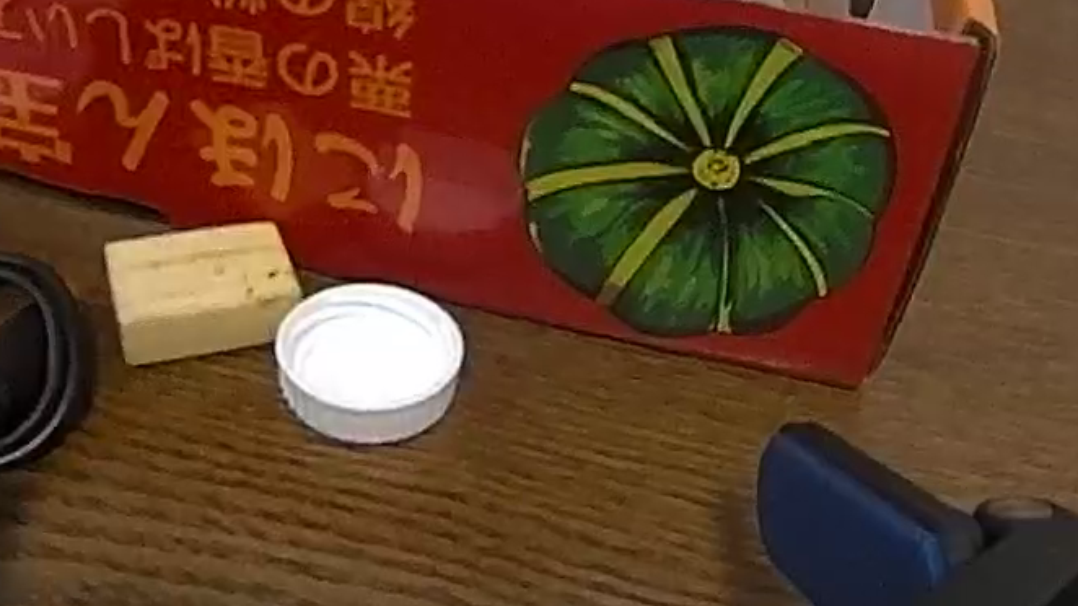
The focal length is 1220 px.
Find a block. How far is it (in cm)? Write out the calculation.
Position in the image: (189, 294)
Endpoints: (114, 306), (294, 274)
Span in the image = sqrt((294 - 114)^2 + (306 - 274)^2) = 183 px
Real span ≈ 3.1 cm
Distance = focal length * real span / span in the image = 1220 * 3.1 / 183 = 20.7 cm
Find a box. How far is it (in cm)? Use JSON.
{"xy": [596, 153], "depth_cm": 19.2}
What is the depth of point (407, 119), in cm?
19.9
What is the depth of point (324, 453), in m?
0.19
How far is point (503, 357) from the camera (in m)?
0.21
